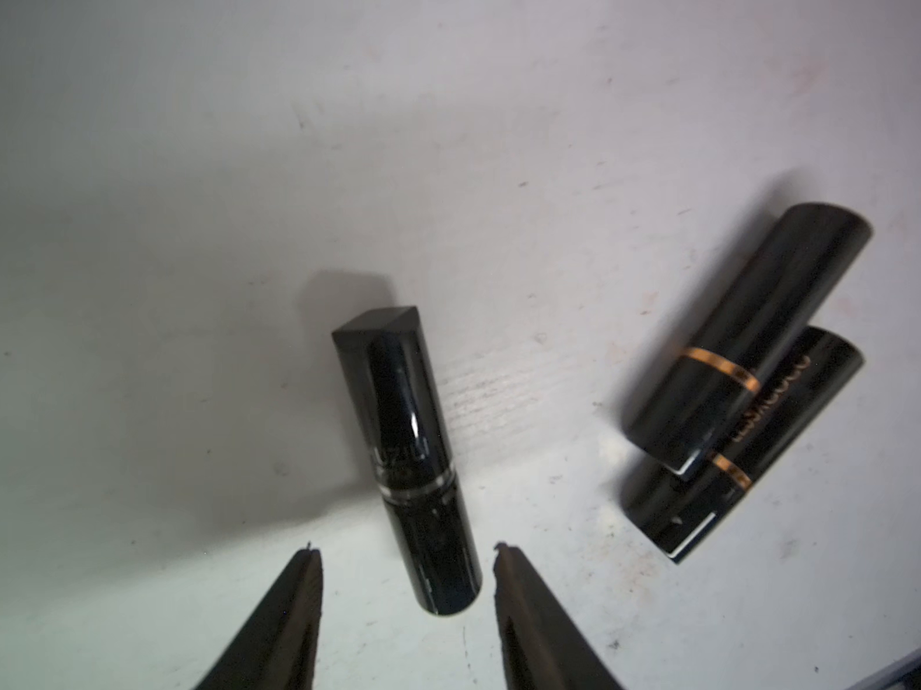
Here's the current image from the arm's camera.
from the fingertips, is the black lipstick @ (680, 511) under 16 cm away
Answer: Yes
